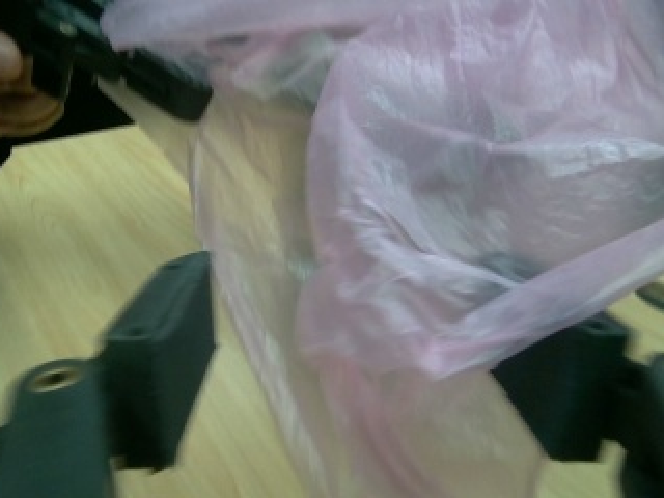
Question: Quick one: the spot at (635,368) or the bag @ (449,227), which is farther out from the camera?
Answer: The bag @ (449,227).

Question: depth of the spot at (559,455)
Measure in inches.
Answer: 3.1 in.

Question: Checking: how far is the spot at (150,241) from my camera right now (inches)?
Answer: 14.9 in.

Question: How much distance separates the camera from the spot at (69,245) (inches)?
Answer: 14.1 in.

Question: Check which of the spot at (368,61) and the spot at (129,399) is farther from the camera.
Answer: The spot at (368,61).

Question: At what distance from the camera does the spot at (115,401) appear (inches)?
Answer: 2.6 in.

